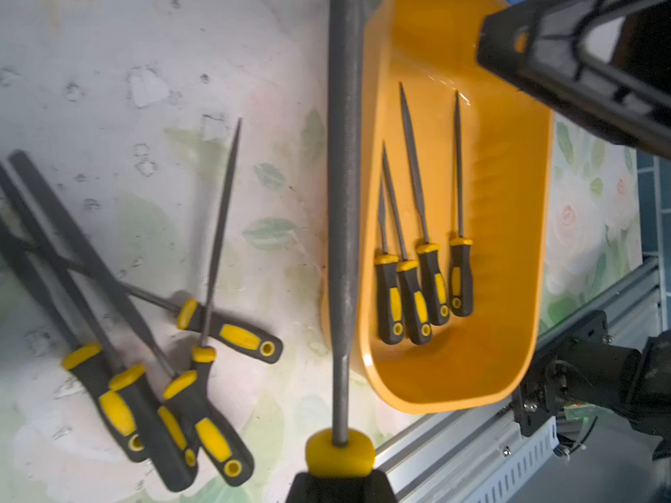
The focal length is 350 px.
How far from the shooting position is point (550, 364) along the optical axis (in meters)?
0.355

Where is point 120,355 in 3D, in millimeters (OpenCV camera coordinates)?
(-108, 49, 176)

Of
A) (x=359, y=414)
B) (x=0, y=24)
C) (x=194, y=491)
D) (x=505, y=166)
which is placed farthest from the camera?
(x=505, y=166)

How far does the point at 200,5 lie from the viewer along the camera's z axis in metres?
0.196

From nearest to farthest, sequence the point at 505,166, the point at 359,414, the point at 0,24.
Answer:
the point at 0,24, the point at 359,414, the point at 505,166

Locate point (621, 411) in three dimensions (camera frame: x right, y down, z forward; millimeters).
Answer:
(269, 141, 317)

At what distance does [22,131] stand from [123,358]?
4.17 inches

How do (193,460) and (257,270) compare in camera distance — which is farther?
(257,270)

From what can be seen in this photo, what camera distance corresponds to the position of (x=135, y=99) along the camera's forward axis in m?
0.180

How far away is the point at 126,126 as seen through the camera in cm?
17.8

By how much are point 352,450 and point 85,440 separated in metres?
0.155

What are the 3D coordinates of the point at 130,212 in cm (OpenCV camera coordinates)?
(-10.3, -1.8, 17.8)

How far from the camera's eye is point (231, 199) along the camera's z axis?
20.3cm

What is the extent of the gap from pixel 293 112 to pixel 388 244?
10.5 cm

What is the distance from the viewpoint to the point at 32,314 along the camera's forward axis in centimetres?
15.9

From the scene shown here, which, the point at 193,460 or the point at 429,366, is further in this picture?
the point at 429,366

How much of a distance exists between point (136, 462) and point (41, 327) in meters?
0.075

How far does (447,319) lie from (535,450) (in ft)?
0.723

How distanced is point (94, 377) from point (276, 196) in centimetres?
12.7

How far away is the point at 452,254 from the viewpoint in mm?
290

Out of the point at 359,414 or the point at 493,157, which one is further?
the point at 493,157

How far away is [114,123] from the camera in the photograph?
176 mm

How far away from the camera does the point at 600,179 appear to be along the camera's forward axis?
1.449 feet
